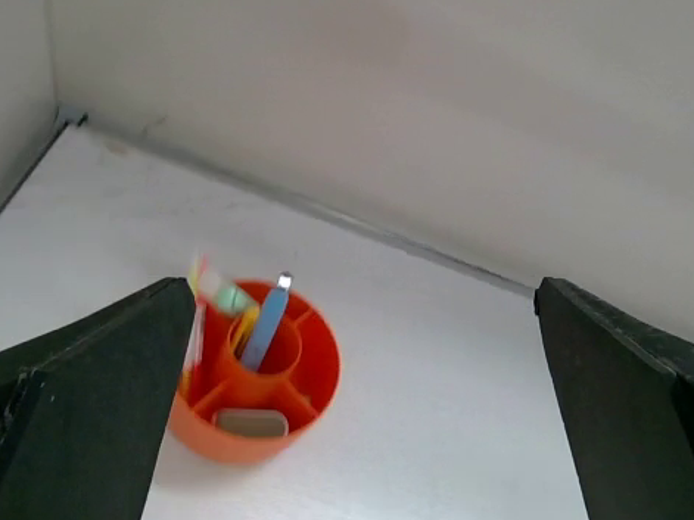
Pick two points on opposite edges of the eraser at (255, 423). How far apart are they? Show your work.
Real size: about 6.0 cm
Endpoints: (215, 422), (287, 425)
Size in pixels = sqrt((287 - 215)^2 + (425 - 422)^2) = 72 px
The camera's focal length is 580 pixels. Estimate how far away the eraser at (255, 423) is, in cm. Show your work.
Distance from the camera = focal length * real size / size in pixels = 580 * 6.0 / 72 = 48.3 cm
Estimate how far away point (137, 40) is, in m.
0.608
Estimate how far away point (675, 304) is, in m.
0.844
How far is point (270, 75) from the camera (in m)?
0.622
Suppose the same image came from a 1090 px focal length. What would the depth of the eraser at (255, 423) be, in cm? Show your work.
Distance from the camera = focal length * real size / size in pixels = 1090 * 6.0 / 72 = 90.8 cm
